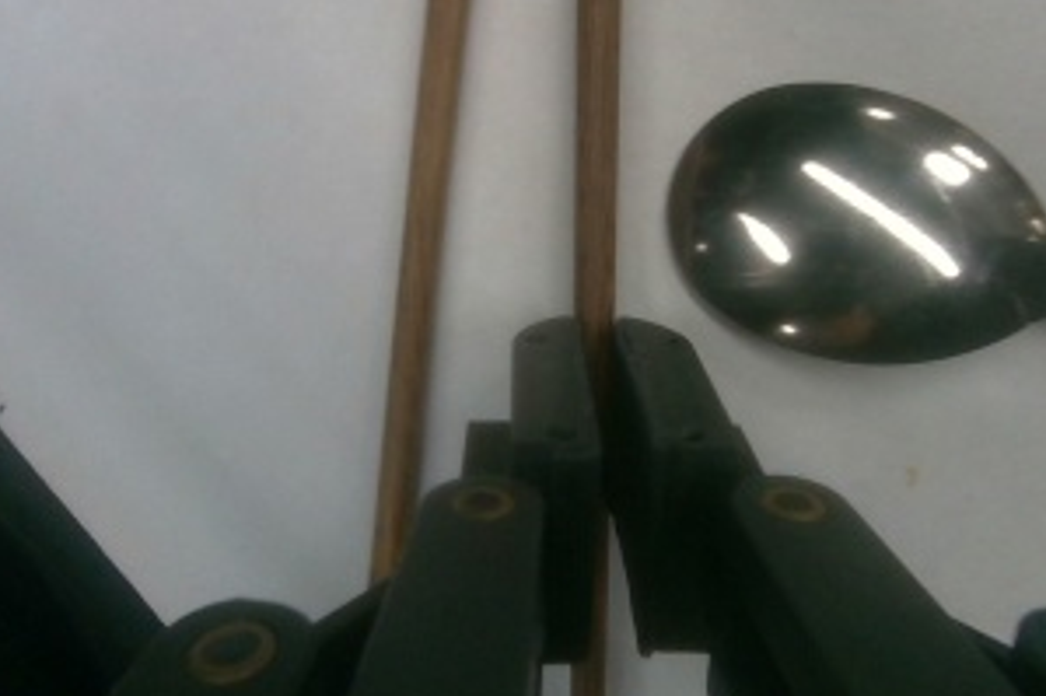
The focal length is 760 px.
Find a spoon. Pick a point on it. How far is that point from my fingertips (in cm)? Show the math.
Where the fingertips would meet: pixel (587, 384), depth ~ 11.2 cm
Spoon: pixel (865, 246), depth ~ 10.8 cm
Ahead = object depth - fingertip depth = 10.8 - 11.2 = -0.4 cm
Right of the fingertips ~ 3.9 cm
Down from the fingertips ~ -2.0 cm
Distance = sqrt(ahead**2 + right**2 + down**2) = sqrt((-0.4)**2 + 3.9**2 + (-2.0)**2) = 4.4 cm
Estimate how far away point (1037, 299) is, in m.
0.102
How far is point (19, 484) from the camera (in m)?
0.132
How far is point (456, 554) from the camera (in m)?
0.063
